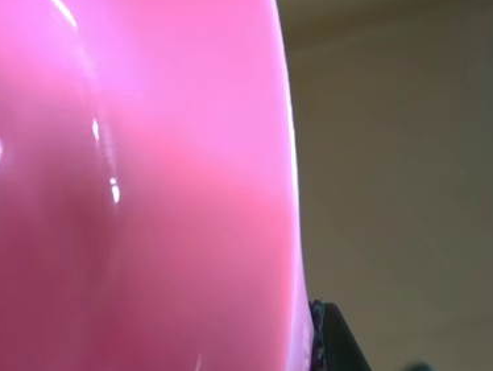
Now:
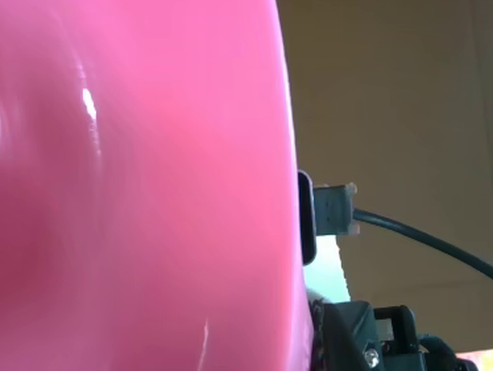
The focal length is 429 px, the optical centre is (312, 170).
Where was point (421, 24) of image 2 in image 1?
[445, 70]
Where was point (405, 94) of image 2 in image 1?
[440, 135]
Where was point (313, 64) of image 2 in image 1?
[350, 119]
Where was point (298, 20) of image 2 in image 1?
[332, 82]
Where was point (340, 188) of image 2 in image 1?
moved
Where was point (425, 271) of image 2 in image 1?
[485, 303]
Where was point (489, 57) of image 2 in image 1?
out of view
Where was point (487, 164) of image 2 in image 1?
out of view
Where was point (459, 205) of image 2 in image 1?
out of view
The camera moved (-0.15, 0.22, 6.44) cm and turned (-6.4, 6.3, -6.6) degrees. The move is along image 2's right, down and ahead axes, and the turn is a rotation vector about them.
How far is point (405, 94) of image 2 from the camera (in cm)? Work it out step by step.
Match in image 1: (440, 135)
Lens distortion: small
Corrected for the turn = (440, 135) rotated by (6.4, -6.3, 6.6) degrees = (397, 100)
Disparity in x = 397 - 405 = -8 px, too small to triangulate
Depth ≈ 80.8 cm
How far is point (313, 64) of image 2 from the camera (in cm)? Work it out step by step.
Match in image 1: (350, 119)
Lens distortion: small
Corrected for the turn = (350, 119) rotated by (6.4, -6.3, 6.6) degrees = (312, 72)
Disparity in y = 72 - 64 = 8 px, too small to triangulate
Depth ≈ 82.1 cm
